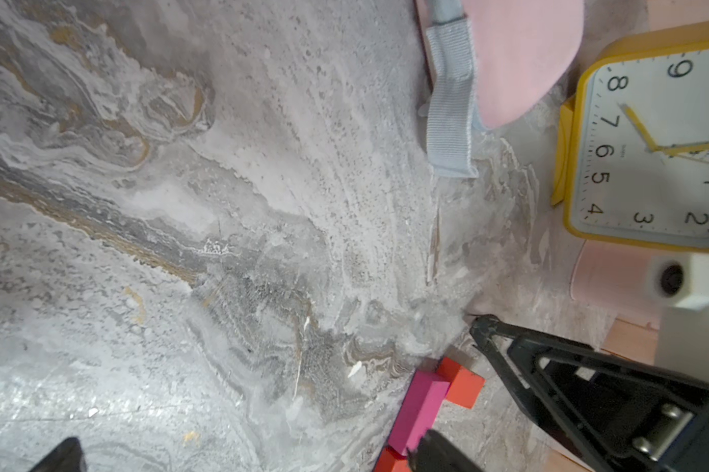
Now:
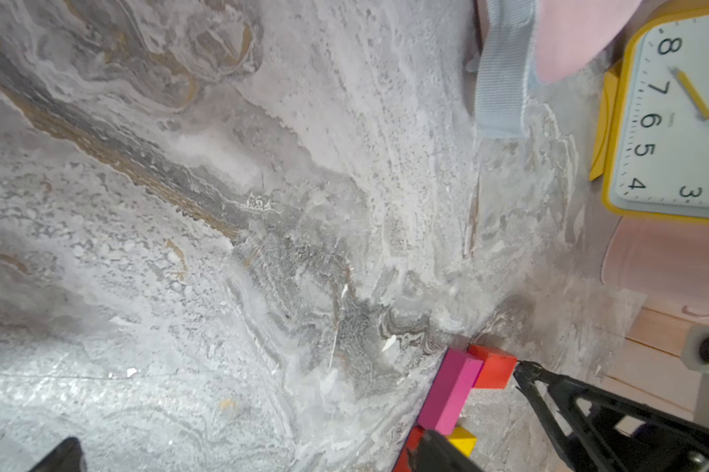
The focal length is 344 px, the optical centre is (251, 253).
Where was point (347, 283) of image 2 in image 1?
[309, 316]
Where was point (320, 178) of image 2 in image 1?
[277, 221]
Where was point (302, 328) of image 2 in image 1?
[264, 360]
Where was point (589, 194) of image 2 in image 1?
[553, 218]
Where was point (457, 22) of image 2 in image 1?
[408, 71]
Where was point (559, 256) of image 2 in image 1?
[525, 277]
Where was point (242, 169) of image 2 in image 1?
[198, 218]
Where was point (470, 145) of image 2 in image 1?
[427, 180]
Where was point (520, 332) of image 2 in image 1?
hidden
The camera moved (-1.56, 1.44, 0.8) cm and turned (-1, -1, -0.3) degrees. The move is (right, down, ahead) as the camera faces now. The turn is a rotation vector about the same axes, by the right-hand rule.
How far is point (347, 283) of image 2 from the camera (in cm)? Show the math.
In image 1: (309, 316)
Lens distortion: small
Without the rotation = (309, 316) rotated by (1, 1, 0.3) degrees = (315, 310)
Parallax in x = 315 - 347 = -32 px
Pixels from centre = 315 - 251 = 64 px
Depth = (focal length × move right - pixels from centre × move ahead) / parallax = (344 × (-1.56) - 64 × 0.8) / (-32) = (-536.64 - 51.2) / (-32) = -587.84 / (-32) = 18.4 cm
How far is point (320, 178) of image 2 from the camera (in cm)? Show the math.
In image 1: (277, 221)
Lens distortion: small
Without the rotation = (277, 221) rotated by (1, 1, 0.3) degrees = (283, 215)
Parallax in x = 283 - 320 = -37 px
Pixels from centre = 283 - 251 = 32 px
Depth = (focal length × move right - pixels from centre × move ahead) / parallax = (344 × (-1.56) - 32 × 0.8) / (-37) = (-536.64 - 25.6) / (-37) = -562.24 / (-37) = 15.2 cm
